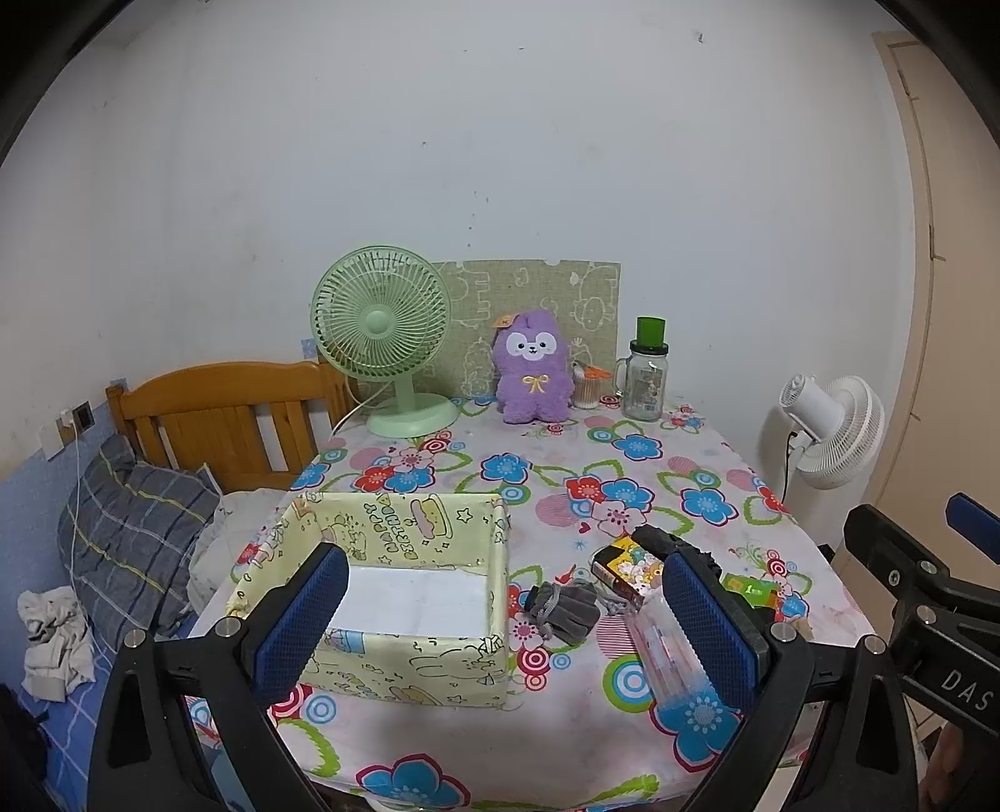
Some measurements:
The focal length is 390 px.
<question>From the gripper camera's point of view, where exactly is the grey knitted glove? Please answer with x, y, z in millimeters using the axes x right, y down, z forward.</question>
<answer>(52, 143, 287)</answer>
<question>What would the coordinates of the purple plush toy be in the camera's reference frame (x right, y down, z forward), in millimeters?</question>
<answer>(47, -154, 679)</answer>
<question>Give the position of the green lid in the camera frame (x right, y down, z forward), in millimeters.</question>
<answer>(257, -189, 619)</answer>
